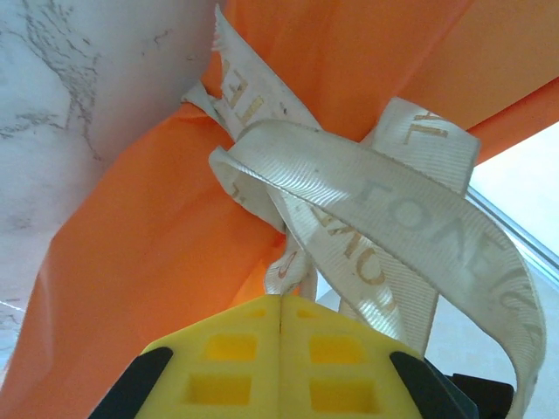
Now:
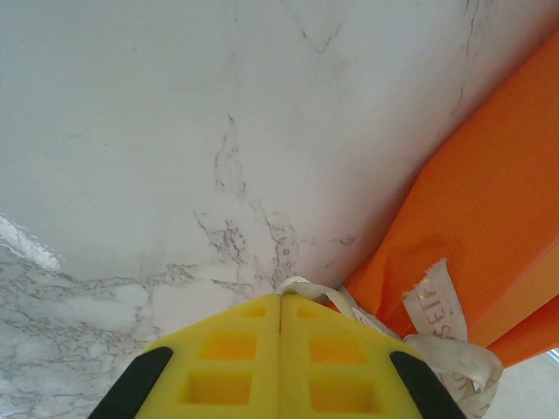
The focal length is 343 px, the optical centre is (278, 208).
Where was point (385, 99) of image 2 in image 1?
out of view
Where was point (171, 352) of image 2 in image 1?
on the gripper
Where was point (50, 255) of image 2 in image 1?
out of view
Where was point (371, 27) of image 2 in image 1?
out of view
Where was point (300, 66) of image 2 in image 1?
out of view
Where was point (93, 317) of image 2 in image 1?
out of view
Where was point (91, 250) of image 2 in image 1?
out of view
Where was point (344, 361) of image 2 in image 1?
on the gripper
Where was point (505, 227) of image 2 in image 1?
out of view
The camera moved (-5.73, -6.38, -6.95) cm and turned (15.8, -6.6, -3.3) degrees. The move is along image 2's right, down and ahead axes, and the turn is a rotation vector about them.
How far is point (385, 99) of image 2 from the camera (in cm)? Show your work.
Same point in image 1: out of view, so can't triangulate
Depth: about 15.3 cm
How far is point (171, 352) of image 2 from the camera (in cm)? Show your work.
Same point in image 1: it moves with the camera, so can't triangulate
Depth: about 6.3 cm
